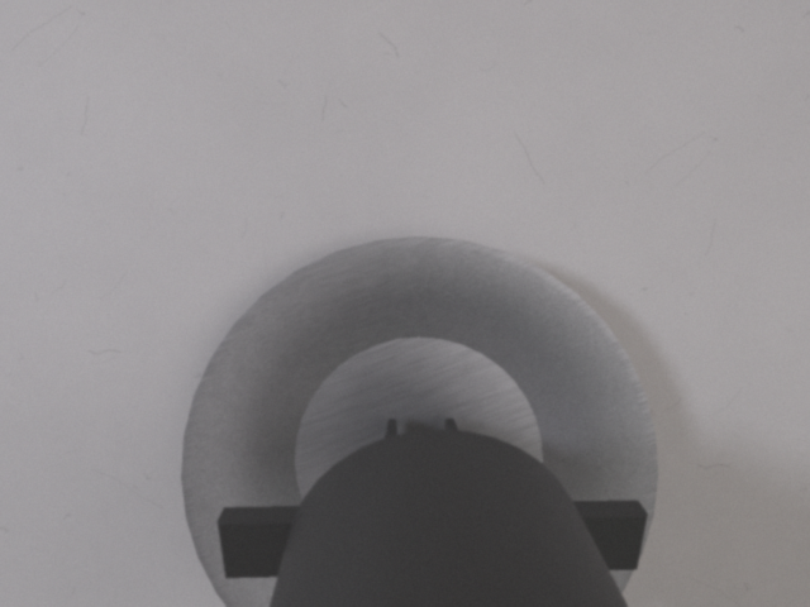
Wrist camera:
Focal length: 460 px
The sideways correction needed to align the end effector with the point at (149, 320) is 0.105 metres to the left.
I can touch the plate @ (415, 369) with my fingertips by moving 0.002 metres to the left, 0.018 metres up and 0.009 metres forward.
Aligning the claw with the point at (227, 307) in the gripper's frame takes 0.075 metres to the left and 0.040 metres up.
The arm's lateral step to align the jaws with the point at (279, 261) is 0.054 metres to the left.
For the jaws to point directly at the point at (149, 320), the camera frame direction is up.
